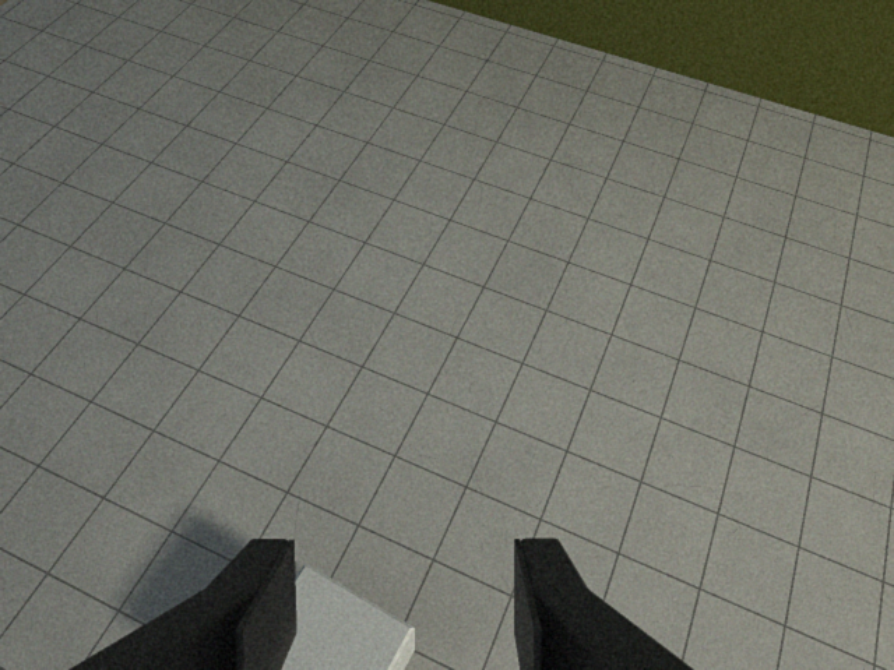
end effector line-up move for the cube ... left 3.7 centimeters / down 9.3 centimeters
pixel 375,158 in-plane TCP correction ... left 5.0 centimeters / up 14.0 centimeters
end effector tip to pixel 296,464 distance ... 27.4 centimeters
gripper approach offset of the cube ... 15.3 centimeters
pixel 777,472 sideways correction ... right 19.5 centimeters
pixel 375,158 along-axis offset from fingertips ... 41.3 centimeters
